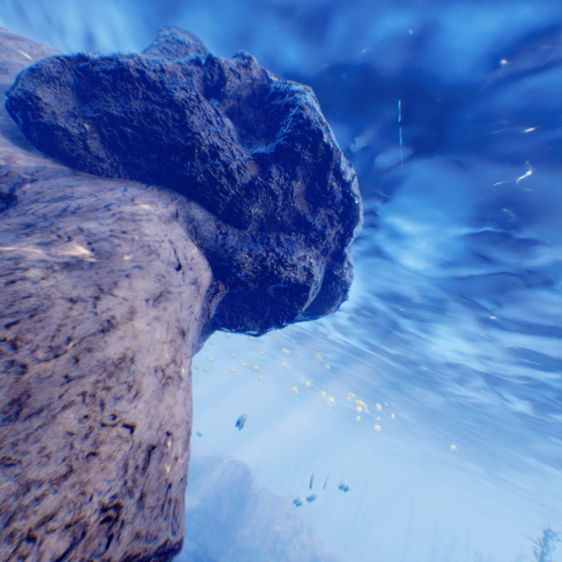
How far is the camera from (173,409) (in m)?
3.20

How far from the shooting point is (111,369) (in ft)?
8.55

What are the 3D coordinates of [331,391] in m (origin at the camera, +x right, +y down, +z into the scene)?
(5.39, 11.77, 30.02)

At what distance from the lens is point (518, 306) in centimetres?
840

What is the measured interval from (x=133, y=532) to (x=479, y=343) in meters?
12.3

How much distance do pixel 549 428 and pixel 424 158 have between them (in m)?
15.4

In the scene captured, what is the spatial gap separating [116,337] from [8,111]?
15.9ft

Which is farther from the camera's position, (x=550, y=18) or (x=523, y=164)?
(x=523, y=164)

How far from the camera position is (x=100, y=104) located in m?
4.42

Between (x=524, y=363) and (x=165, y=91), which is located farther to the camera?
(x=524, y=363)

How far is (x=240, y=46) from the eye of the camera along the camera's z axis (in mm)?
6344

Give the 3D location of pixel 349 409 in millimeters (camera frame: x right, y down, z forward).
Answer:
(8111, 15136, 33062)

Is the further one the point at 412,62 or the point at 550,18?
the point at 412,62

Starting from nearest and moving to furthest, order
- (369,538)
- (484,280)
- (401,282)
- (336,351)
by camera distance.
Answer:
1. (484,280)
2. (401,282)
3. (336,351)
4. (369,538)

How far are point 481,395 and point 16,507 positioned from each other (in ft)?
57.6

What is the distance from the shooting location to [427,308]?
1065 centimetres

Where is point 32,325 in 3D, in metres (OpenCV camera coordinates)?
(-2.07, 0.37, 2.34)

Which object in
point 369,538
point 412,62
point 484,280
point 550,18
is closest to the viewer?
point 550,18

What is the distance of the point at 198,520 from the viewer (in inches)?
567

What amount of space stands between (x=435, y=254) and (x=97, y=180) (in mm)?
8506

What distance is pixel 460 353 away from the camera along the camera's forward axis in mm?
11984

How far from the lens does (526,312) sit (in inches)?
332

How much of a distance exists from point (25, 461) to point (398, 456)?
52.9 meters
